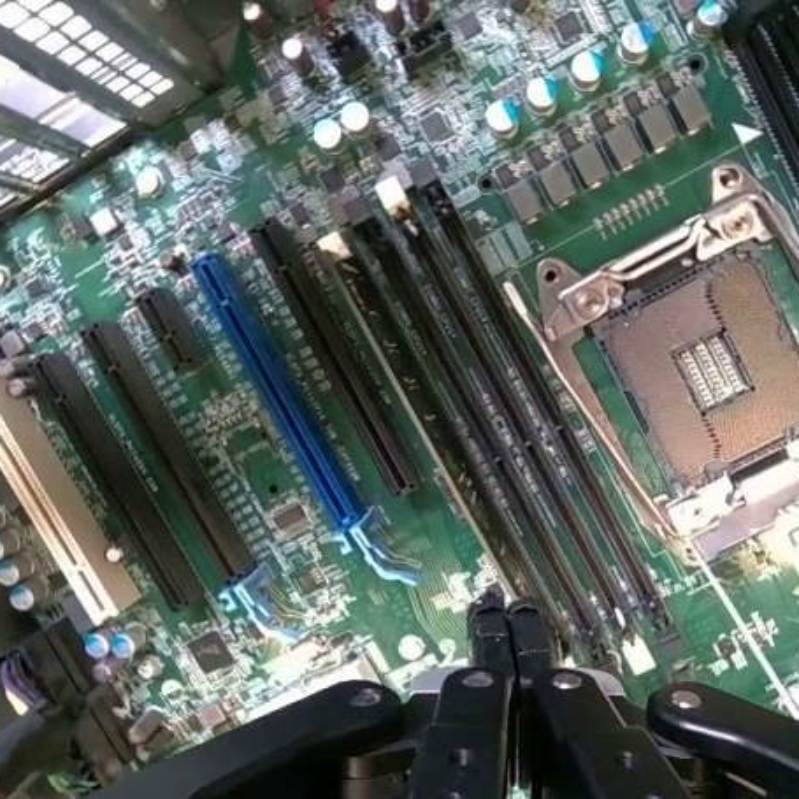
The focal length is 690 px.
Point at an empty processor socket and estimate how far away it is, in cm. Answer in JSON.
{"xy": [708, 376], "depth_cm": 20.2}
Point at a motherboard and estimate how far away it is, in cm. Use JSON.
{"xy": [288, 483], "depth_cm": 21.8}
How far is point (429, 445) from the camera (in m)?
0.179
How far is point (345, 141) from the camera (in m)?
0.198
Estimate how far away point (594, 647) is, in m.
0.205
